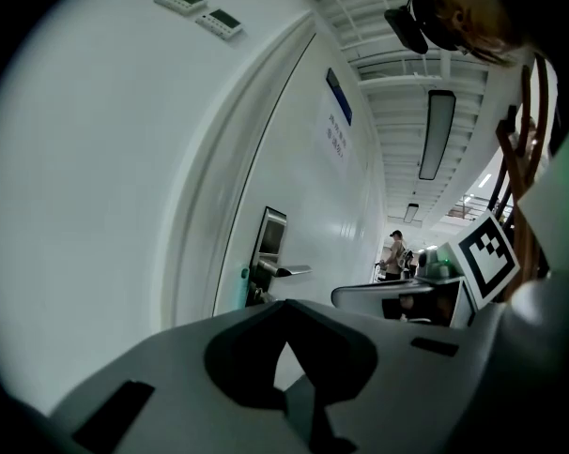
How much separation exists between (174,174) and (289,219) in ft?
0.889

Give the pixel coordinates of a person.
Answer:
(395, 253)

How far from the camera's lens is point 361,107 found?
78.5 cm

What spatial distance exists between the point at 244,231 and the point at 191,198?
117 mm

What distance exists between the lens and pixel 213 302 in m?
0.235

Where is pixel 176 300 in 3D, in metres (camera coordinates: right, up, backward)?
(-0.171, -0.116, -0.178)

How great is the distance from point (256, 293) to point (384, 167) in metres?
2.793

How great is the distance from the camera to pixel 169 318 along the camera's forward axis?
0.550ft

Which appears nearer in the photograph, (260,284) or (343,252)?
(260,284)

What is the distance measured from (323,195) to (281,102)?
322 mm

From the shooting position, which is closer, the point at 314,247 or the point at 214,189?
the point at 214,189

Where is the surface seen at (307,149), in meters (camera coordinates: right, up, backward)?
(0.067, 0.230, -0.387)

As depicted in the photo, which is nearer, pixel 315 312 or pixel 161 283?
pixel 315 312

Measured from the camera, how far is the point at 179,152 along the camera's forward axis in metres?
0.162

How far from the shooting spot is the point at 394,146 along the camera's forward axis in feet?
5.012

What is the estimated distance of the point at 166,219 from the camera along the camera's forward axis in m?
0.164

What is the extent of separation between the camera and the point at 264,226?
0.992 feet

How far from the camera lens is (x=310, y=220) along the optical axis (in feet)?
1.478
